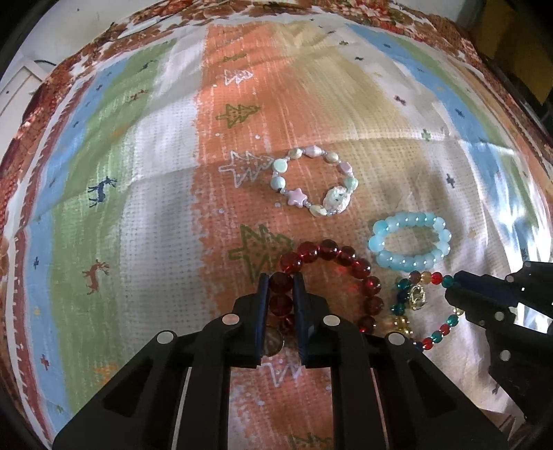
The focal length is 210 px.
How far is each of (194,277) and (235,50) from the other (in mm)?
313

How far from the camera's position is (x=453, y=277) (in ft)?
0.369

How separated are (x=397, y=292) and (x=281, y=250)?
8.6 centimetres

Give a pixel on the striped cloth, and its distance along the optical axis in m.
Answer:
[138, 208], 0.141 m

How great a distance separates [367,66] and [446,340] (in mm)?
341

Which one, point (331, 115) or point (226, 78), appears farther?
point (226, 78)

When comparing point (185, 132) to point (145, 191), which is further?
point (185, 132)

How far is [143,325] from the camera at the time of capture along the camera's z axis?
111 mm

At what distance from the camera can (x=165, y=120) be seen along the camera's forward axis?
0.172 m

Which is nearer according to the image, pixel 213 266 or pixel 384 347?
pixel 384 347

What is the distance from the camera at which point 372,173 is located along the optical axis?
0.516 feet

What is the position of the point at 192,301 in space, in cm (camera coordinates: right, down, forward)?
(-5.5, 4.6, 12.0)

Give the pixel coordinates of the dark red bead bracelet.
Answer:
(340, 273)

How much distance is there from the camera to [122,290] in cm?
11.8

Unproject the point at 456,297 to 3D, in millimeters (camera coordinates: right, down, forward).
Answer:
(120, 47, 102)

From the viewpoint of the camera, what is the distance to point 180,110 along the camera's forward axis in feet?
0.583

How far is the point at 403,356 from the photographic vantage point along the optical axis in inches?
2.09

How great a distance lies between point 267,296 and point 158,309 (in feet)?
0.255

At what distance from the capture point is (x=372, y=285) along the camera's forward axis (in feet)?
0.400
